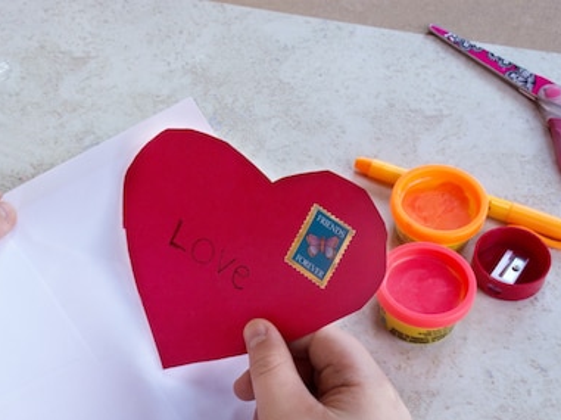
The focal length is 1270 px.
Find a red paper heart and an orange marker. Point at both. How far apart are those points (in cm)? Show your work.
Red paper heart: pixel (242, 245), depth ~ 54.9 cm
Orange marker: pixel (499, 211), depth ~ 59.2 cm
Offset across the image ~ 12.4 cm
Depth offset = 59.2 - 54.9 = 4.3 cm
Straight-line distance = sqrt(offset across the image**2 + depth offset**2) = sqrt(12.4**2 + 4.3**2) = 13.1 cm
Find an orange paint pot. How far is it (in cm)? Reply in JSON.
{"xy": [438, 205], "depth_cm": 59.7}
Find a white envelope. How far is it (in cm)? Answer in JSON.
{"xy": [86, 370], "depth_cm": 55.5}
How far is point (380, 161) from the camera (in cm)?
61.5
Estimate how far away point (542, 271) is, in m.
0.577
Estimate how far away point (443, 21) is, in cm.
67.7
